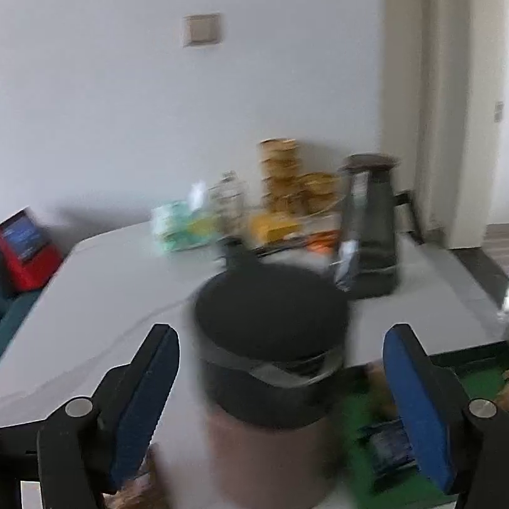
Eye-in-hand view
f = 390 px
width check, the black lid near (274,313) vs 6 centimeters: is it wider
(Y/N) Y
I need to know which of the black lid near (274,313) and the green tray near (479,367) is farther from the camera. green tray
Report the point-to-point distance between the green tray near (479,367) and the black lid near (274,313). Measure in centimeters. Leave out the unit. 39.6
